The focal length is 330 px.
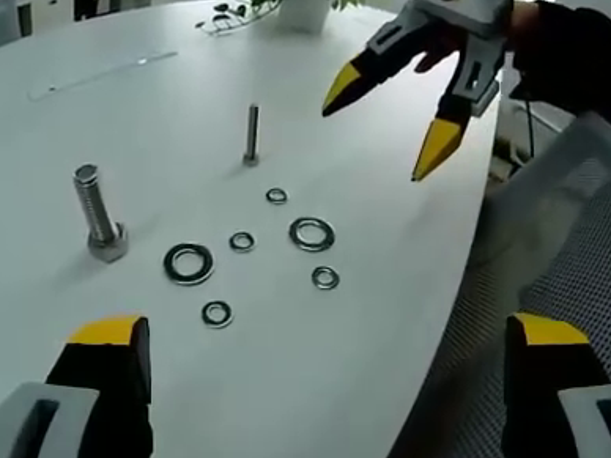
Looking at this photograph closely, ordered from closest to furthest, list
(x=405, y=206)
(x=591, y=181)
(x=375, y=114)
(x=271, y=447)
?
(x=271, y=447)
(x=591, y=181)
(x=405, y=206)
(x=375, y=114)

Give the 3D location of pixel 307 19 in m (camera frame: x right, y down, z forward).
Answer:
(0.003, -0.540, 0.741)

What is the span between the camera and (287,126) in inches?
15.06

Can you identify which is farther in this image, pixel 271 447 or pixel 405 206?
pixel 405 206

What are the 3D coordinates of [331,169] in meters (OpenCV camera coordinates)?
(0.026, -0.060, 0.333)

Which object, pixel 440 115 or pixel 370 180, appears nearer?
pixel 440 115

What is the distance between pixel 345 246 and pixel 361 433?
14.3 centimetres

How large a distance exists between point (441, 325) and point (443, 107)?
0.156 meters

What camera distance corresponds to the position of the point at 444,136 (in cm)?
21.0

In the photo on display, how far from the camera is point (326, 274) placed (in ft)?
0.780

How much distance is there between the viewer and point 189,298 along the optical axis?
20.5cm

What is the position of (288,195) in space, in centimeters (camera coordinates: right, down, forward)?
(-1.5, -2.9, 29.3)

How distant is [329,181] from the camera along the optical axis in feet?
1.040

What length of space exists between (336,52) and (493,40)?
0.558m

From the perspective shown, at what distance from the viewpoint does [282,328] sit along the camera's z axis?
7.98 inches

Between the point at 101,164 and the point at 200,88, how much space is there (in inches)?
8.31

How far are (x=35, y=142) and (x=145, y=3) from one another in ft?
11.128

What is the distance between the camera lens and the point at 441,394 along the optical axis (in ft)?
0.608

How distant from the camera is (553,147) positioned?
262 mm

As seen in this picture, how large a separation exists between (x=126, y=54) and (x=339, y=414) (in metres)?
0.669

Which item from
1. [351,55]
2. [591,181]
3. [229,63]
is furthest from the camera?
[351,55]

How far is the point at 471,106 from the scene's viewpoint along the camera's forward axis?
0.202 m

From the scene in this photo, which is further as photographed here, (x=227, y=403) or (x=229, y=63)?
(x=229, y=63)
